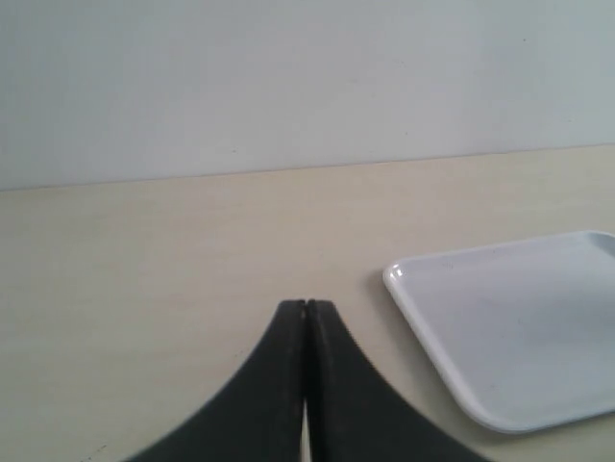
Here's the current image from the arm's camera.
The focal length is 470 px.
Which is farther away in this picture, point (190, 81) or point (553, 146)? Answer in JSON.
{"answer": "point (553, 146)"}

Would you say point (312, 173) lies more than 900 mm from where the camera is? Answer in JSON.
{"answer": false}

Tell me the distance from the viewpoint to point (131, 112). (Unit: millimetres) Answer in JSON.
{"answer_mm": 624}

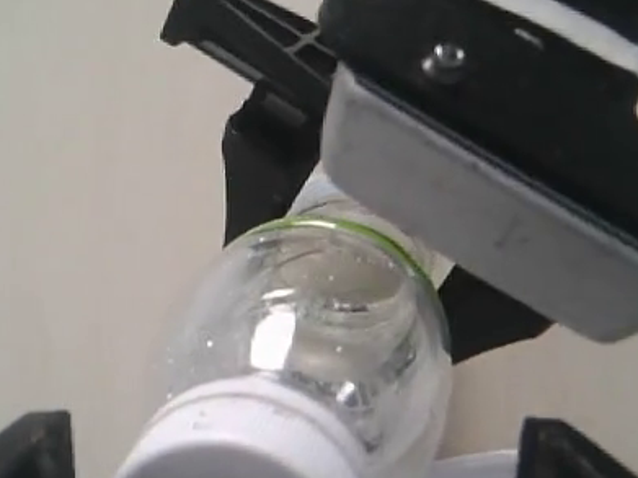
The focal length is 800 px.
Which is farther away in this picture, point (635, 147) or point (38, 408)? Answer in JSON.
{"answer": "point (38, 408)"}

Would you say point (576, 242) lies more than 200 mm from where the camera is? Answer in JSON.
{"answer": false}

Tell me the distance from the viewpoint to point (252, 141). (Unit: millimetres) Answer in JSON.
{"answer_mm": 219}

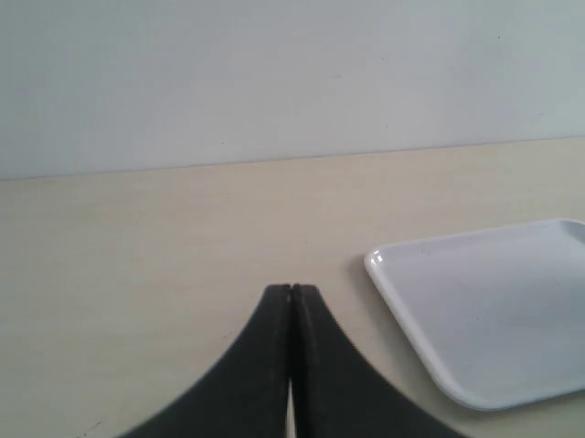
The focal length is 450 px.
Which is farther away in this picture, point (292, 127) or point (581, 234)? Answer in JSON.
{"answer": "point (292, 127)"}

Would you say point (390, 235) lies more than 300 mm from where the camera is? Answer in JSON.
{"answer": true}

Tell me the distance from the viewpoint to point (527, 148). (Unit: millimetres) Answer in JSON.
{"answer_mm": 702}

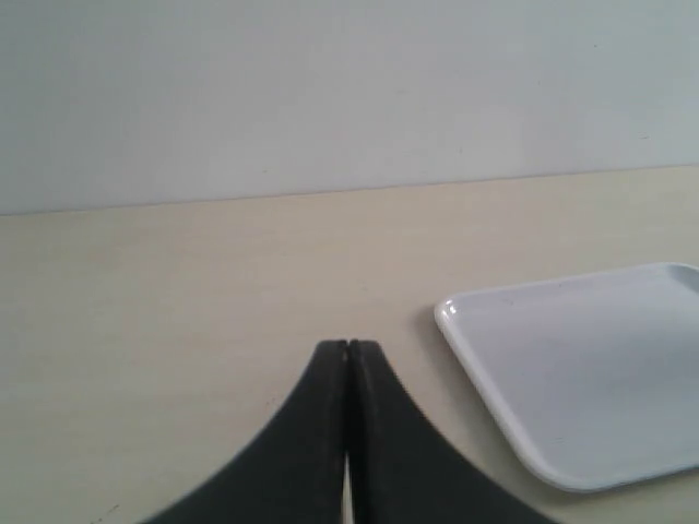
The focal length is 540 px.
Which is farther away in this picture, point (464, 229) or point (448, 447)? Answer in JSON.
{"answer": "point (464, 229)"}

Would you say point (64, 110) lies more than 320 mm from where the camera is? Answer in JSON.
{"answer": true}

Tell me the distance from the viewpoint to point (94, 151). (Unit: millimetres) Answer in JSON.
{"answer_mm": 630}

